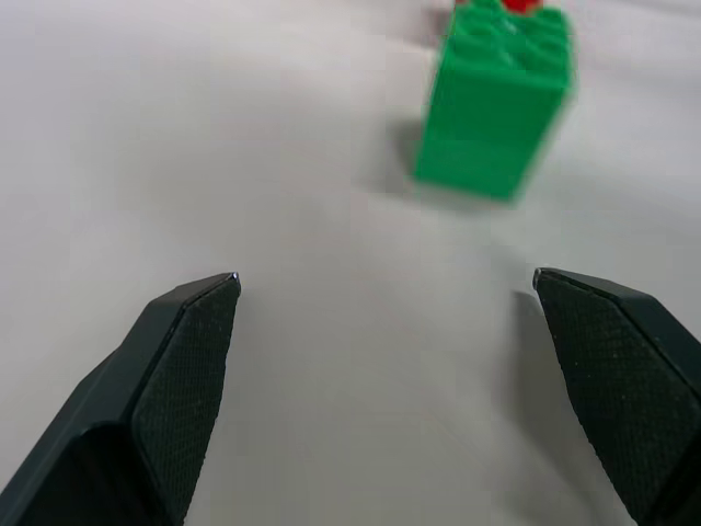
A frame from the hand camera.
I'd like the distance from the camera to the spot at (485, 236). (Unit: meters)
approximately 0.118 meters
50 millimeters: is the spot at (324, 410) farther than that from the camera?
yep
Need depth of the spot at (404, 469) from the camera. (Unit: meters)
approximately 0.084 meters
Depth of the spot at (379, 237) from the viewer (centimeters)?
approximately 11.7 centimeters
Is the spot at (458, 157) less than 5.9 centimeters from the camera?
nope
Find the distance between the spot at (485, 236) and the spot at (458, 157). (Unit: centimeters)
approximately 2.3 centimeters
